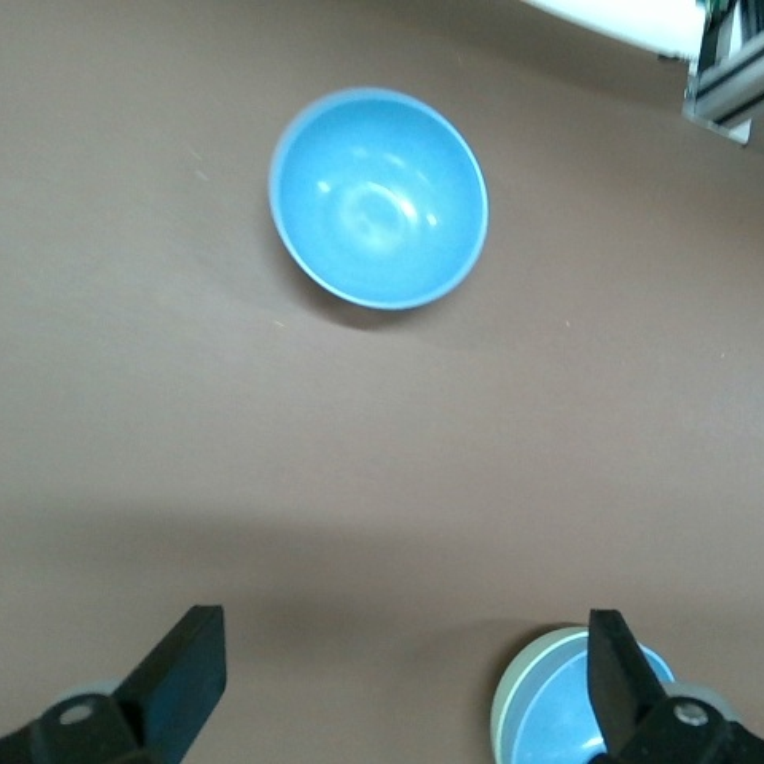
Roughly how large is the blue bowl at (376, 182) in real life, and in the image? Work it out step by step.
Physical size ≈ 13.8 cm
Edge pixels: (378, 89), (378, 307)
Apparent size = 307 - 89 = 218 px
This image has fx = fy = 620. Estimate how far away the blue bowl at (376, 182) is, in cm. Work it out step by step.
Distance from the camera = focal length × physical size / apparent size = 620 × 13.8 / 218 = 39.2 cm
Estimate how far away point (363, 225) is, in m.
0.414
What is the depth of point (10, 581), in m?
0.356
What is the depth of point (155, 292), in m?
0.383
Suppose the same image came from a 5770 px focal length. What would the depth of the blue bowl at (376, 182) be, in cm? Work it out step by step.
Distance from the camera = focal length × physical size / apparent size = 5770 × 13.8 / 218 = 365.3 cm
